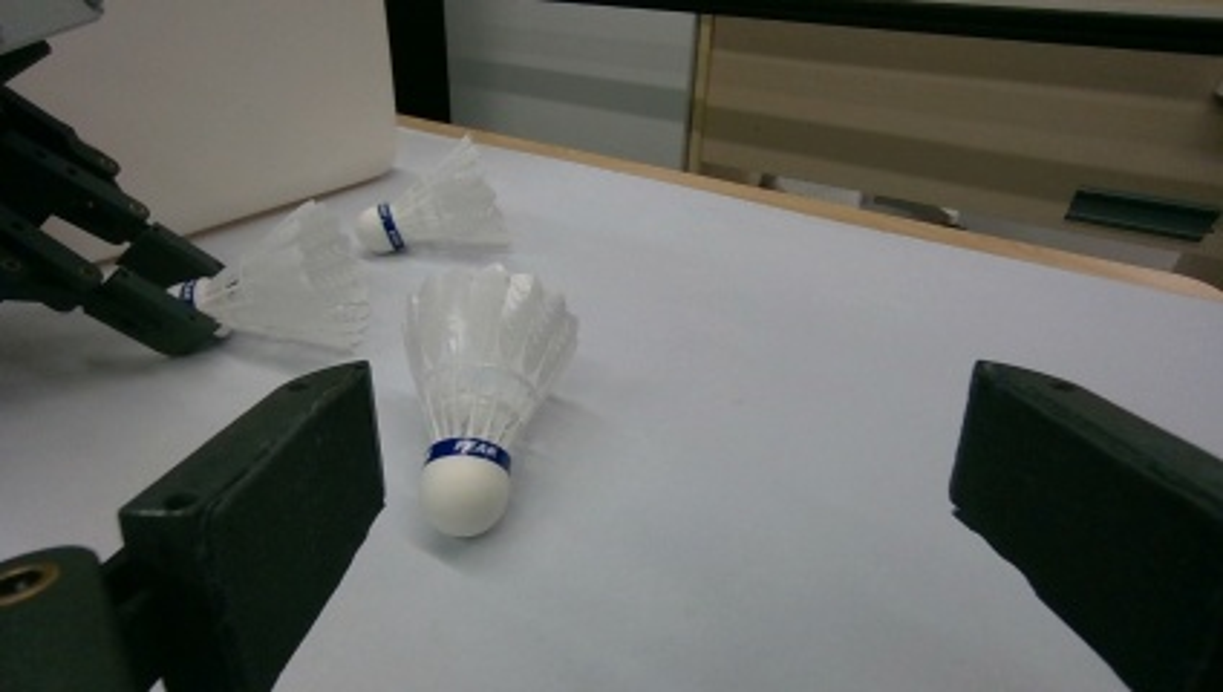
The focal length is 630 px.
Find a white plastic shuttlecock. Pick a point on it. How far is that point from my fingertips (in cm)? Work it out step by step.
Where the fingertips would meet: pixel (660, 382), depth ≈ 11.2 cm
White plastic shuttlecock: pixel (491, 330), depth ≈ 19.9 cm
Forward = object depth − fingertip depth = 19.9 − 11.2 = 8.7 cm
Right of the fingertips ≈ -4.6 cm
Down from the fingertips ≈ -1.1 cm
Straight-line distance = √(forward² + right² + down²) = √(8.7² + (-4.6)² + (-1.1)²) = 9.9 cm
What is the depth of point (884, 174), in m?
1.350
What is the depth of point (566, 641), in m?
0.157
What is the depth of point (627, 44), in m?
1.469
